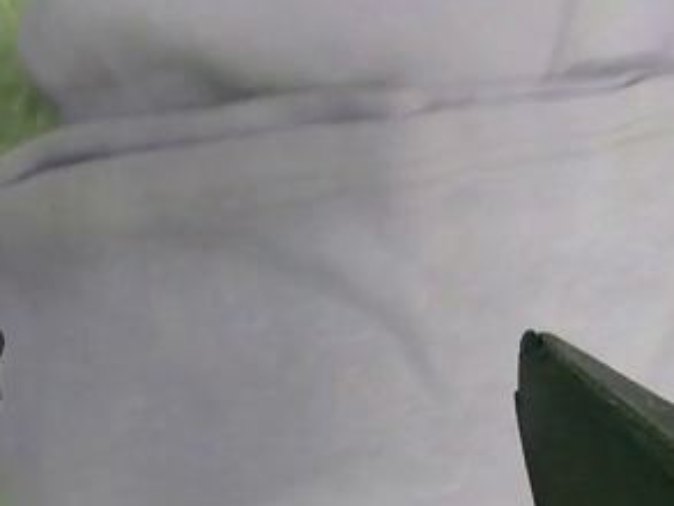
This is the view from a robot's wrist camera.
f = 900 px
- which farther the spot at (608, 355) or the spot at (318, 185): the spot at (608, 355)
- spatial distance the spot at (369, 150) to the spot at (318, 185): 0.7in
- the spot at (369, 150) depth value: 10.2in
- the spot at (348, 254) to the spot at (371, 90) dist: 1.9in
- the spot at (371, 90) distance from viewpoint: 10.1in
- the spot at (659, 175) distance from the spot at (608, 355): 2.5in
- depth reading for the spot at (419, 235): 10.8in
- lens-to-spot at (348, 254) distance: 10.4in
